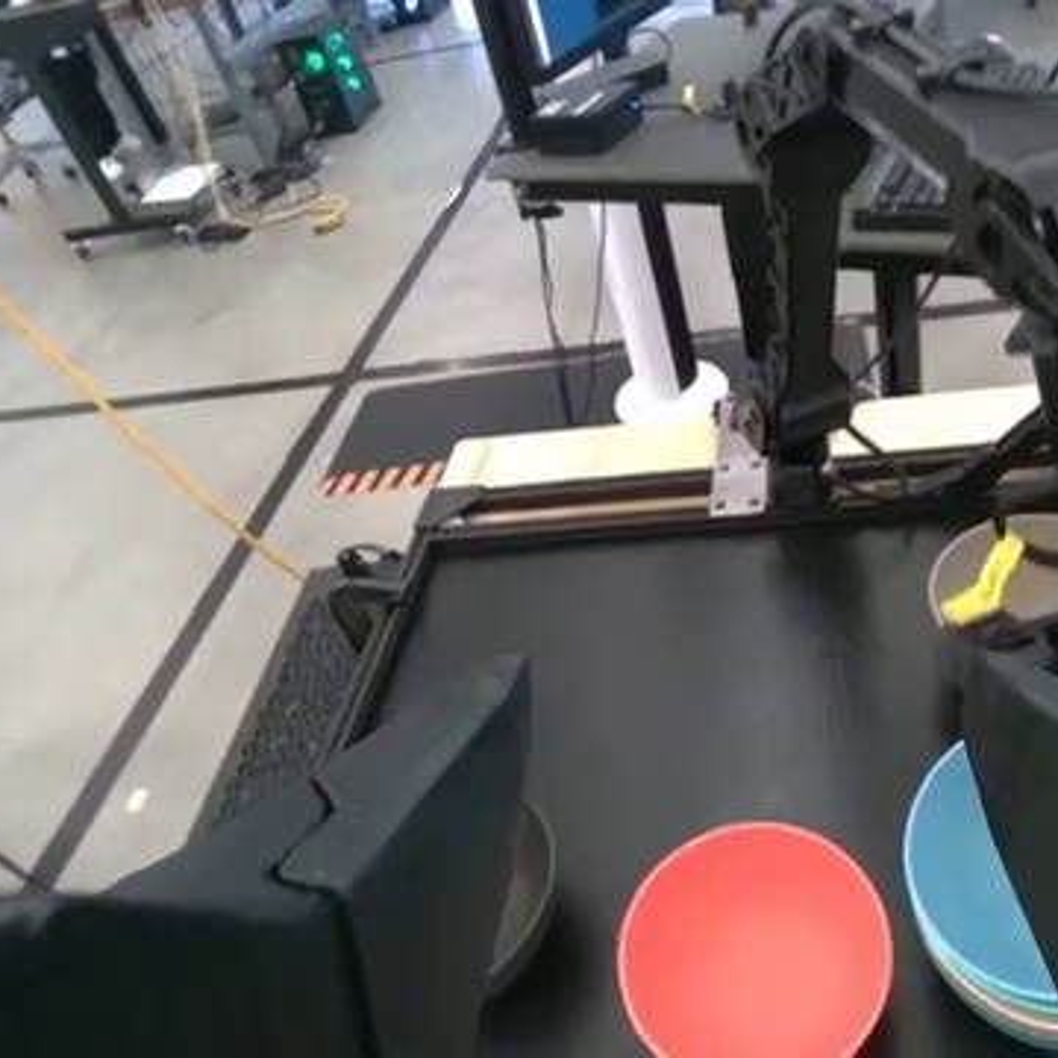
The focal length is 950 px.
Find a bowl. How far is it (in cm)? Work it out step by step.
Pixel: (753, 936)
Opposite edges: (621, 940), (889, 940)
Apparent size = 889 - 621 = 268 px
True size ≈ 15.0 cm
Depth = focal length · true size / apparent size = 950 · 15.0 / 268 = 53.2 cm
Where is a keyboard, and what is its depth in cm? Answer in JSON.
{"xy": [903, 201], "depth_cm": 112.0}
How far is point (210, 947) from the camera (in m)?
0.045
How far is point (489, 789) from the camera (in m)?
0.088
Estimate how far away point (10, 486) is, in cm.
297.5
